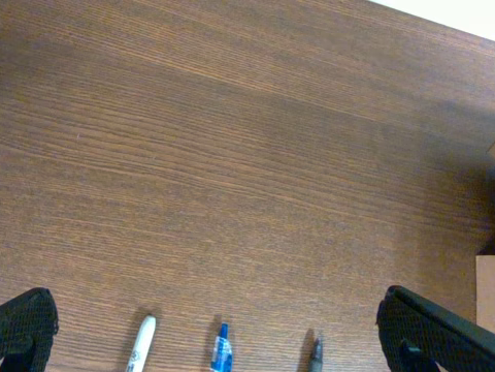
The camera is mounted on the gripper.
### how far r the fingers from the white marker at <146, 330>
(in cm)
17.7

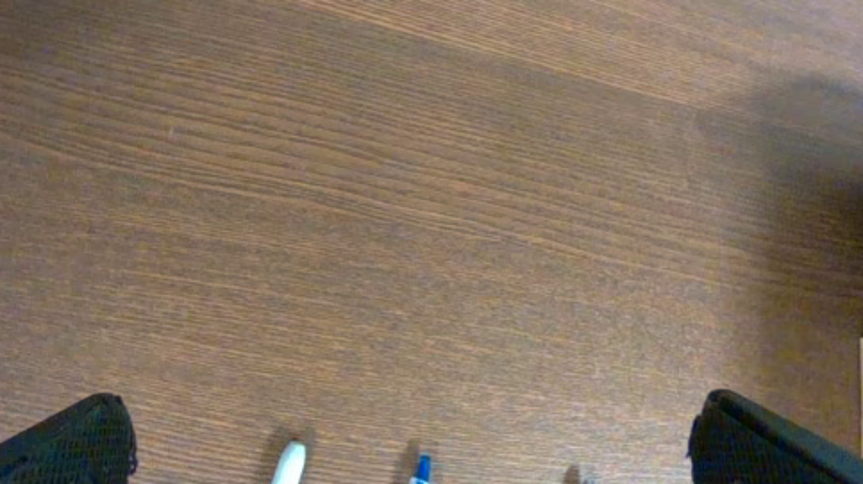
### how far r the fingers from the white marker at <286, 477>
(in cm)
17.9

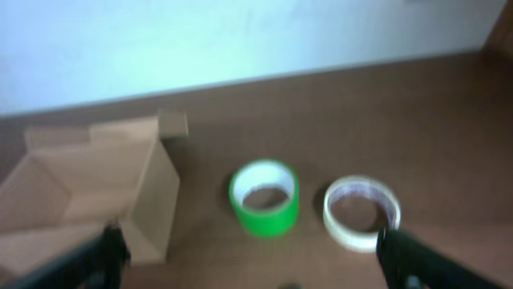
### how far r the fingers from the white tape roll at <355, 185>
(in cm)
30.5

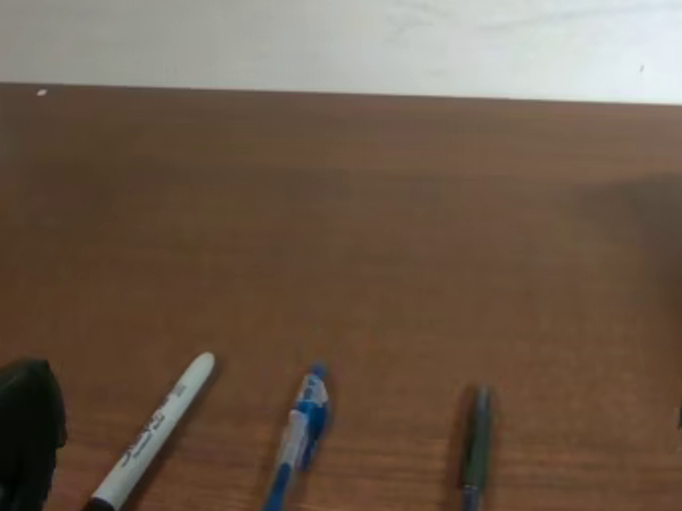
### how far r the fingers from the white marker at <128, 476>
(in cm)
22.1

